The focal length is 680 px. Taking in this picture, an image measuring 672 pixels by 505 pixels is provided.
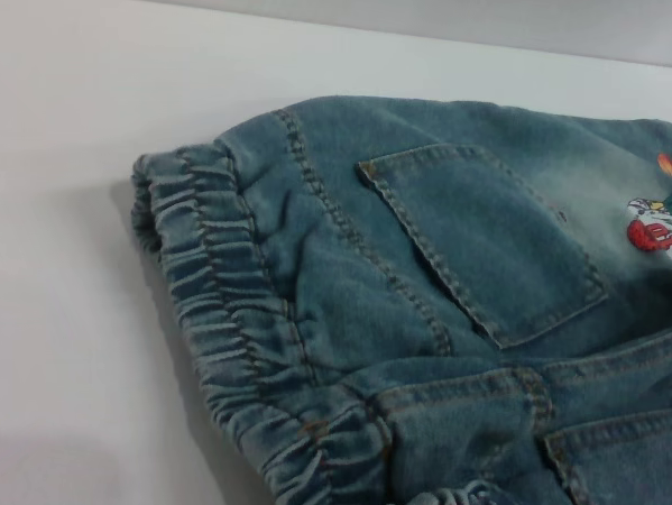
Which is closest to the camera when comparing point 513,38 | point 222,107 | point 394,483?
point 394,483

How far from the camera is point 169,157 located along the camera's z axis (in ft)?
1.149

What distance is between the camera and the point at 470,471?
0.312m

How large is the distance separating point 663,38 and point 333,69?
14.25 inches

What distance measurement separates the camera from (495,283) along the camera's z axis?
0.418 meters

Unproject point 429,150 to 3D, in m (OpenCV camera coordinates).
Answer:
(0.063, -0.069, 0.466)

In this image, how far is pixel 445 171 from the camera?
461 millimetres

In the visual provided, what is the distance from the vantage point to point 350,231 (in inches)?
15.23

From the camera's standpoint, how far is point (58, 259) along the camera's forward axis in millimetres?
323

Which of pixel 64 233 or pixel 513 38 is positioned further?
pixel 513 38

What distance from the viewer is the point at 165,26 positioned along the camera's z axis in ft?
1.445

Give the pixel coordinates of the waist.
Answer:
(215, 285)

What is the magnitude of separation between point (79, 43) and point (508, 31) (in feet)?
1.149

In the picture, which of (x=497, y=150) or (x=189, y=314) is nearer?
(x=189, y=314)

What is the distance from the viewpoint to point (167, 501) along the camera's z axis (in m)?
0.279

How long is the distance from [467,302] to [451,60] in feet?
0.861

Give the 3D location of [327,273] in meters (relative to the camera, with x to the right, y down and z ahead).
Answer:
(-0.005, 0.011, 0.353)

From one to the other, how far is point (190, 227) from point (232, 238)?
0.072 feet
